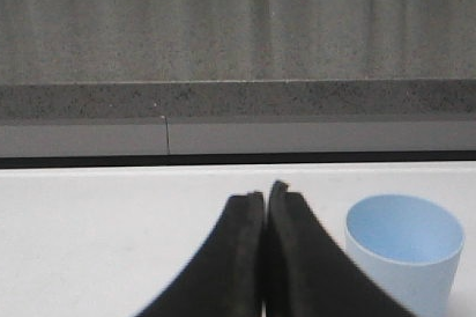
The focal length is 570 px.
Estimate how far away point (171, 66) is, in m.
0.608
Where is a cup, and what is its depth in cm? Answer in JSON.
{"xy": [404, 247], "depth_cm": 40.8}
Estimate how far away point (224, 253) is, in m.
0.093
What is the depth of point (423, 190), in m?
0.556
